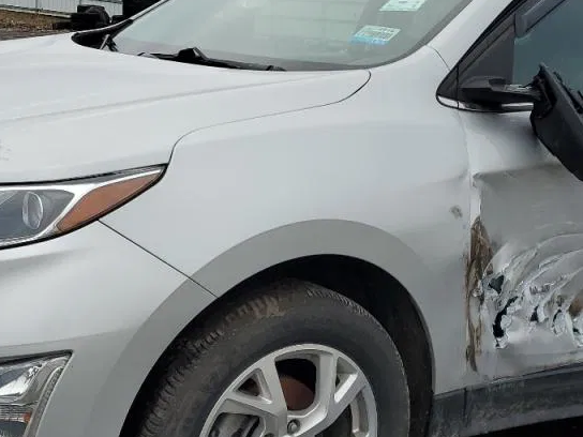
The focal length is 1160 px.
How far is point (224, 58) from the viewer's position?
3499 mm

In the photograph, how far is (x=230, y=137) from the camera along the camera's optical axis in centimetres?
274

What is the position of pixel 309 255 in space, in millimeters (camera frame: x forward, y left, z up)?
(2805, -43, -90)

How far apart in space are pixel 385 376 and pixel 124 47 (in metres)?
1.54

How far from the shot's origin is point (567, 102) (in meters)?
3.09

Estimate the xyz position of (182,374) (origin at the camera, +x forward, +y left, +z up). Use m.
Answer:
(2.62, 0.25, -0.35)

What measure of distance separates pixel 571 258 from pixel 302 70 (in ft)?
3.19

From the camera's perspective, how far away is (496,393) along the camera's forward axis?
3.33 m

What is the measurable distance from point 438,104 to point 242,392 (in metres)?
0.96

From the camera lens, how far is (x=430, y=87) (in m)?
3.14

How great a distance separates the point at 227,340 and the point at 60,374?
1.36 ft

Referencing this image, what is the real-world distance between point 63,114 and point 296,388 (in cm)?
88

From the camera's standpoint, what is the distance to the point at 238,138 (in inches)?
108

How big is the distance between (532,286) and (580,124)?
52cm

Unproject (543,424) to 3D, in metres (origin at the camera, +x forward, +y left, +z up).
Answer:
(4.51, -1.00, -0.81)

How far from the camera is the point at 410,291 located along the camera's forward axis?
3.03 m

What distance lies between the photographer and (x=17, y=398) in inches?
96.6

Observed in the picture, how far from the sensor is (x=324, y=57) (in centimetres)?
335
